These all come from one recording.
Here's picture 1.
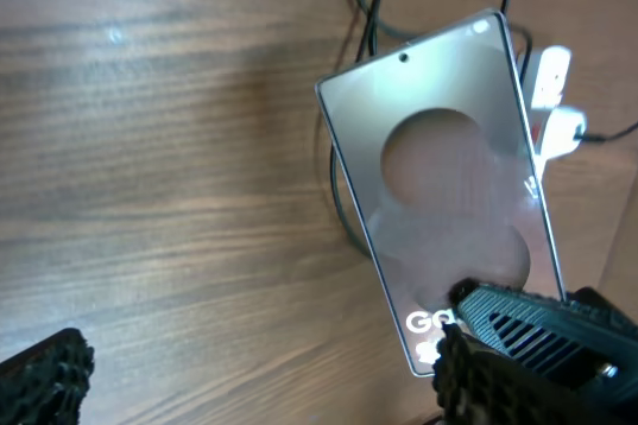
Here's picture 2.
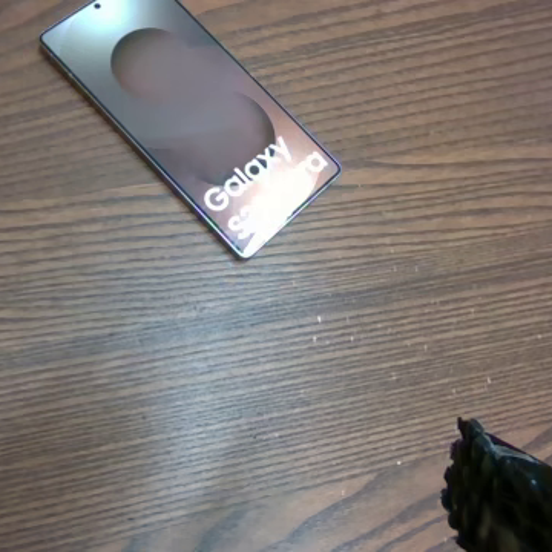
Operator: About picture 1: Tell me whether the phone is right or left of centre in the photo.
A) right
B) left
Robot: A
